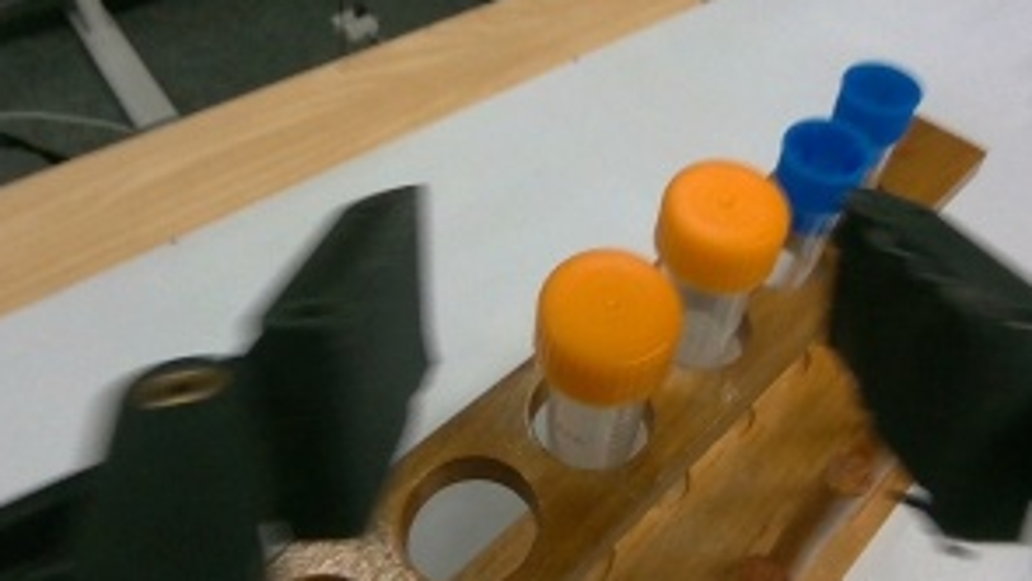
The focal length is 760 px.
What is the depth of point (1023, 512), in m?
0.07
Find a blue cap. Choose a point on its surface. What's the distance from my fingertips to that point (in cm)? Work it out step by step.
Where the fingertips would meet: pixel (624, 268), depth ≈ 11.4 cm
Blue cap: pixel (823, 152), depth ≈ 14.4 cm
Ahead = object depth − fingertip depth = 14.4 − 11.4 = 3.0 cm
Right of the fingertips ≈ 4.1 cm
Down from the fingertips ≈ -2.0 cm
Straight-line distance = √(ahead² + right² + down²) = √(3.0² + 4.1² + (-2.0)²) = 5.5 cm
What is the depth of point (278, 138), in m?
0.36
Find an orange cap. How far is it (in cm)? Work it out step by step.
Location: (606, 330)
Edge pixels: (608, 250), (608, 404)
Apparent size = 404 − 250 = 154 px
Actual size ≈ 2.2 cm
Distance = focal length × actual size / apparent size = 760 × 2.2 / 154 = 10.9 cm
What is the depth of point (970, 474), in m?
0.07
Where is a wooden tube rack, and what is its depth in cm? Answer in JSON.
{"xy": [701, 540], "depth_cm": 19.5}
